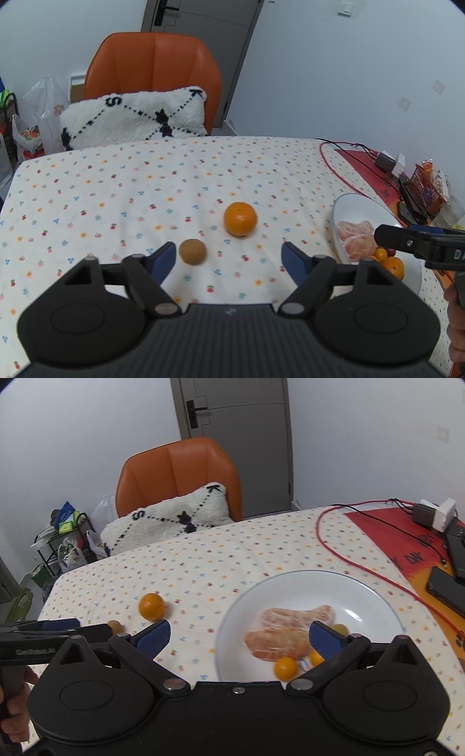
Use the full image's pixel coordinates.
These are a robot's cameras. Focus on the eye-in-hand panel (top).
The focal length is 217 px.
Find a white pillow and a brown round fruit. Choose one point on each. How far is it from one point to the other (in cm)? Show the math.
White pillow: pixel (133, 116), depth ≈ 54.9 cm
Brown round fruit: pixel (192, 251), depth ≈ 20.1 cm
Difference in the image plane ≈ 36.7 cm
Depth difference = 54.9 - 20.1 = 34.8 cm
Distance = sqrt(difference in the image plane^2 + depth difference^2) = sqrt(36.7^2 + 34.8^2) = 50.6 cm
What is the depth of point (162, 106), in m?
0.618
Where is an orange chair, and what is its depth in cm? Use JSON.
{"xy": [153, 76], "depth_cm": 64.7}
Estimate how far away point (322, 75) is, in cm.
102.2
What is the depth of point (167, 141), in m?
0.362
